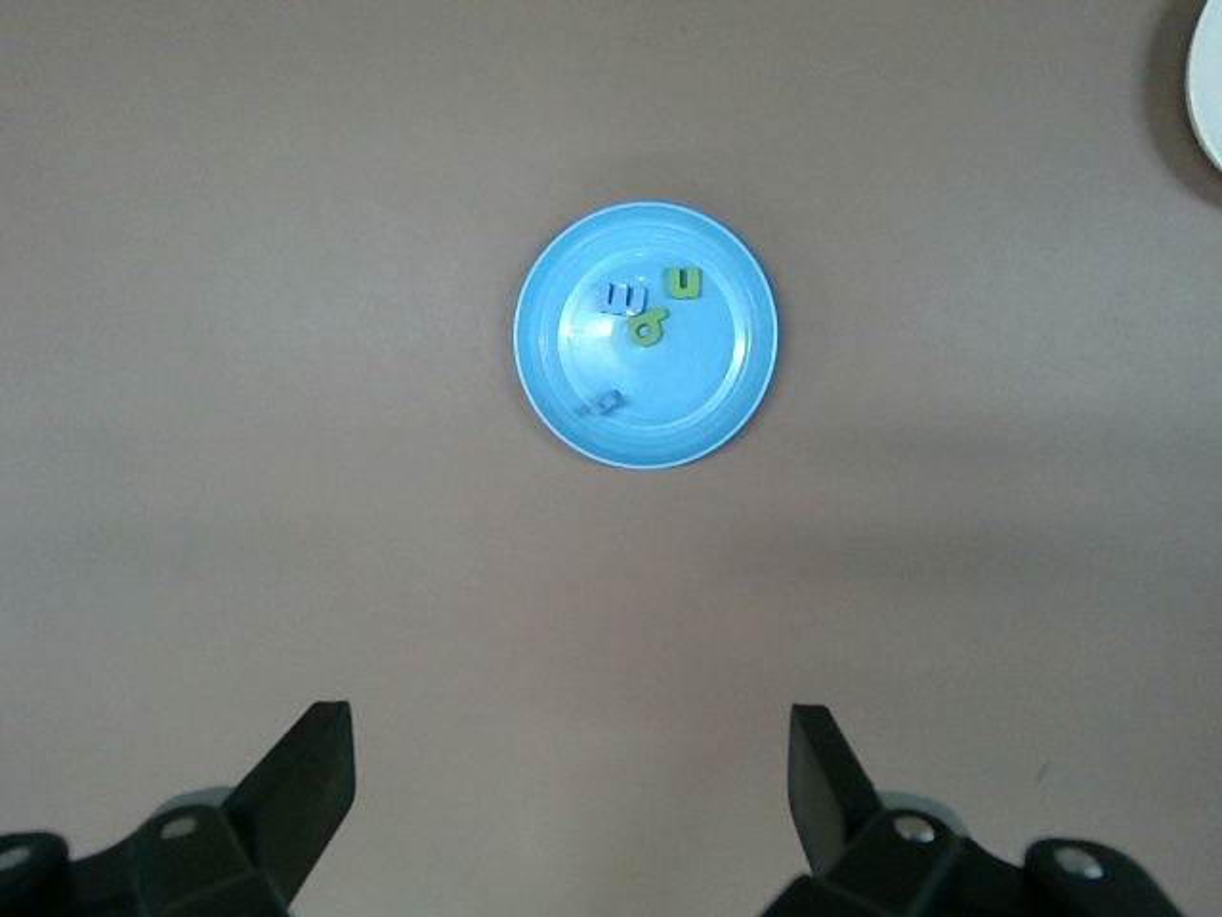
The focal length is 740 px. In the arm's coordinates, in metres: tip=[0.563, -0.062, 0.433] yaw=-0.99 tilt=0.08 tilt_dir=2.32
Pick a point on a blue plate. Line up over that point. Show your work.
Blue plate: pixel (646, 310)
Spot straight below the gripper: (645, 489)
Error right in the picture: about 0.003 m
Error up in the picture: about 0.141 m
Picture right, in the arm's axes = (cos(yaw), sin(yaw)) = (cos(-0.99), sin(-0.99)) = (0.549, -0.836)
Picture up, in the arm's axes = (-sin(yaw), cos(yaw)) = (0.836, 0.549)
Move = error right * picture right + error up * picture up = 0.003 * (0.549, -0.836) + 0.141 * (0.836, 0.549) = (0.120, 0.075) m
Goal = tip + move = (0.563, -0.062) + (0.120, 0.075) = (0.683, 0.013) m
Distance to move = sqrt(0.120^2 + 0.075^2) = 0.142 m
Lined up already (within 0.02 m)? 0.142 >= 0.02, so no
